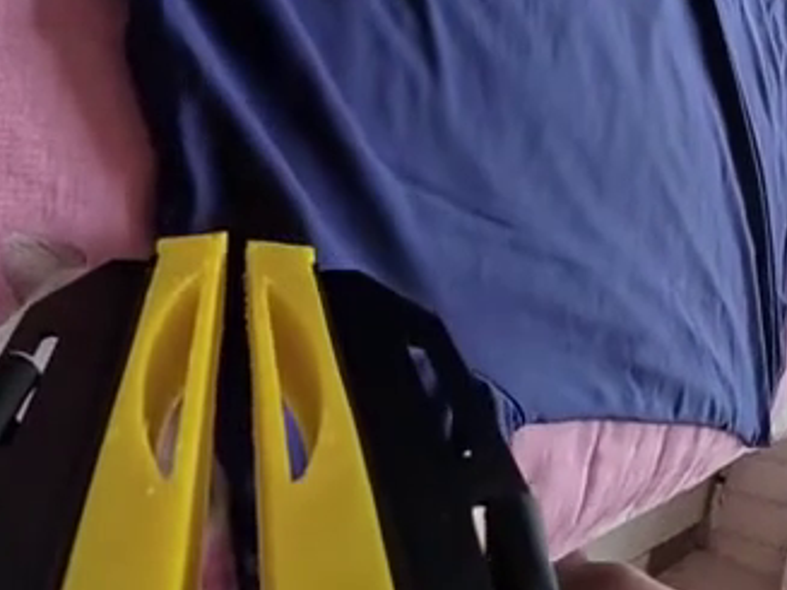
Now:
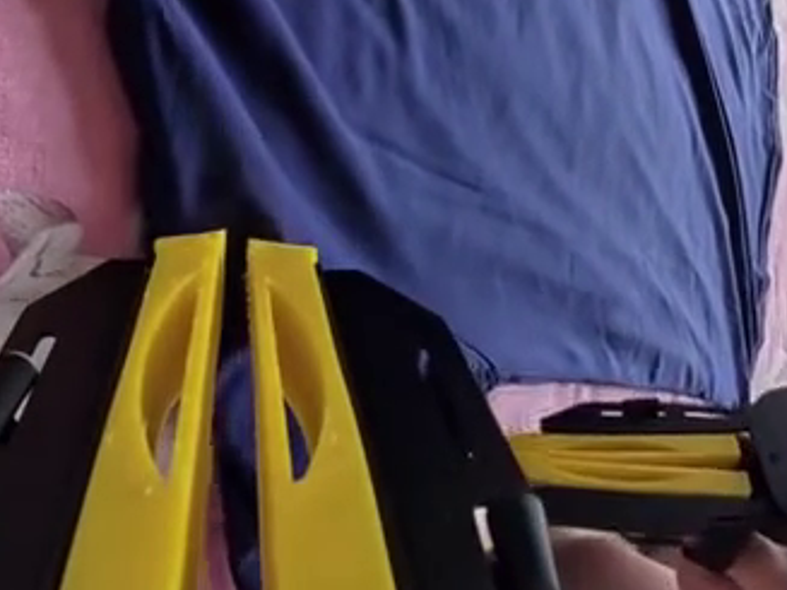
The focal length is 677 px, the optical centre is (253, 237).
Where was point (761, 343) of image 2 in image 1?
[783, 371]
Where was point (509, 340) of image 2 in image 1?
[535, 379]
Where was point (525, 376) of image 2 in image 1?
[551, 416]
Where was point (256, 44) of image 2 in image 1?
[282, 75]
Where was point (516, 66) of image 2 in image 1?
[549, 94]
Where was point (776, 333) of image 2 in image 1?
out of view
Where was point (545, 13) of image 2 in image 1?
[579, 38]
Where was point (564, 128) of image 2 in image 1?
[596, 159]
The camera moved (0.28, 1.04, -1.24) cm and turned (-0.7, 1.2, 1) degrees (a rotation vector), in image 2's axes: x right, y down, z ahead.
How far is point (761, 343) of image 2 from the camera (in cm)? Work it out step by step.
In image 1: (783, 371)
Lens distortion: too large to triangulate
Depth by eye ≈ 57.5 cm
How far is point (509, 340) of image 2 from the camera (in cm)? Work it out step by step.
In image 1: (535, 379)
Lens distortion: too large to triangulate
Depth by eye ≈ 31.2 cm
